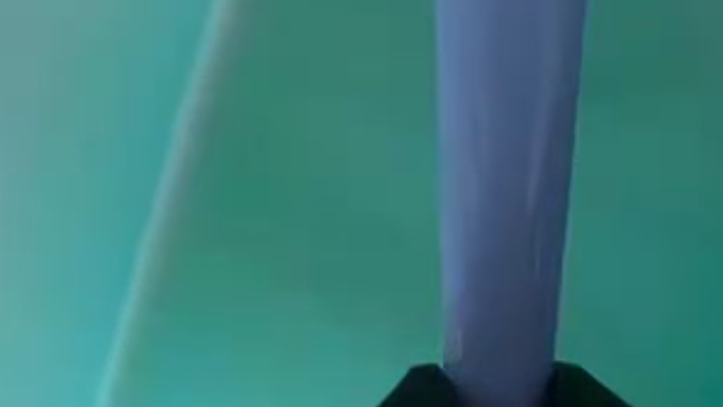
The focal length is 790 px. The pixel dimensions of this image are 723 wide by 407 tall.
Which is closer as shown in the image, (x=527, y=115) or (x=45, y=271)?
(x=527, y=115)

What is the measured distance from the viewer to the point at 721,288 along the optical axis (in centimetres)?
12.2

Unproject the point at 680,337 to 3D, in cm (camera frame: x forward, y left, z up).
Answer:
(12.6, -5.3, -2.2)

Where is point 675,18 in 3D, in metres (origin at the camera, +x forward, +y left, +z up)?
(0.106, -0.043, 0.025)

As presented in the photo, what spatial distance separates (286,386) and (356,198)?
4.0 centimetres

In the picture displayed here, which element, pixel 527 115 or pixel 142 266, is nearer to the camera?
pixel 527 115

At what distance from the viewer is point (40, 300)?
14.0cm

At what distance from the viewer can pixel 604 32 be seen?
10.8 cm

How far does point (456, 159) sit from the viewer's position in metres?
0.085

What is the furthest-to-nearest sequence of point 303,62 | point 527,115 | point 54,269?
point 54,269 → point 303,62 → point 527,115

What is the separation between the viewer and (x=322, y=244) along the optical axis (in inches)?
5.02

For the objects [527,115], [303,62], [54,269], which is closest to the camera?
[527,115]

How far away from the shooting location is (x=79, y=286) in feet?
0.452

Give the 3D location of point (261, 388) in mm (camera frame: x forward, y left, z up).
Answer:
(142, 18, -33)

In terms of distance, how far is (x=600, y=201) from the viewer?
0.388 feet

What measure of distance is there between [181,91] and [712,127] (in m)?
0.078

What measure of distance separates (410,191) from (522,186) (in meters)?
0.039

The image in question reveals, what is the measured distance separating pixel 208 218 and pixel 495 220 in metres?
0.058

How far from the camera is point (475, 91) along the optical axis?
3.23 inches

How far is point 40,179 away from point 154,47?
30 millimetres

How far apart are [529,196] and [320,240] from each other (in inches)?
1.97

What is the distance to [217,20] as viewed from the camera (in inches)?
4.51
